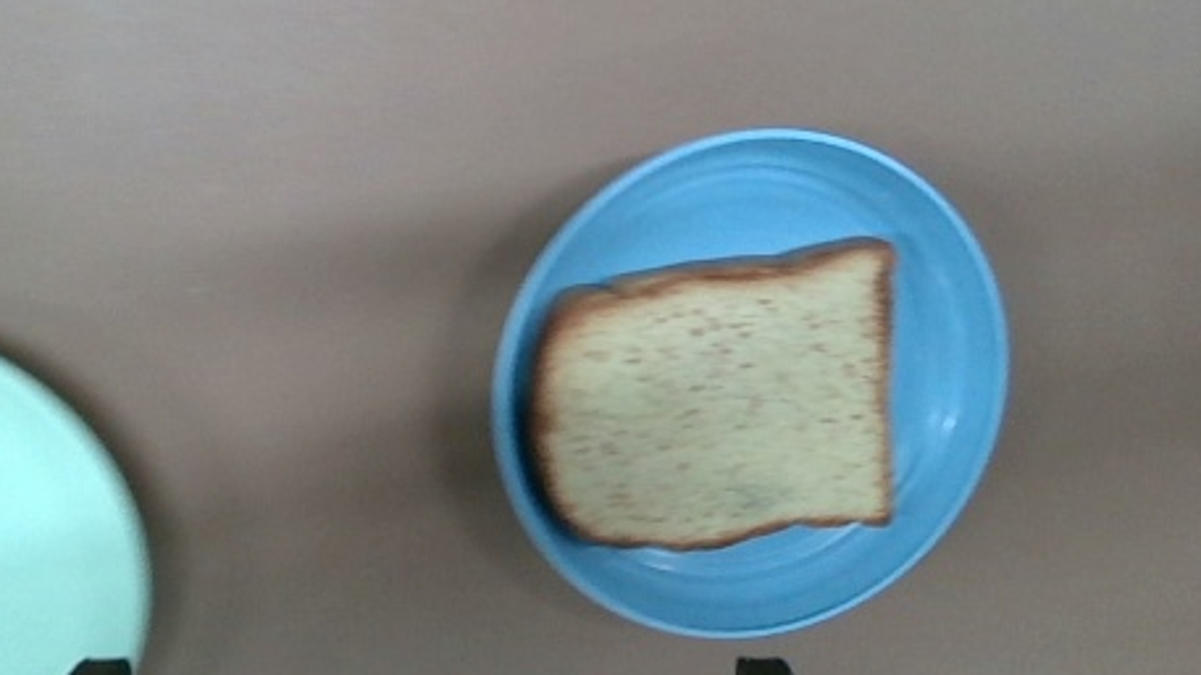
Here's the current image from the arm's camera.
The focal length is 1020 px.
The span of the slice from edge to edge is 13.9 cm.
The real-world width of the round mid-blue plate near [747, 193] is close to 20.0 cm.
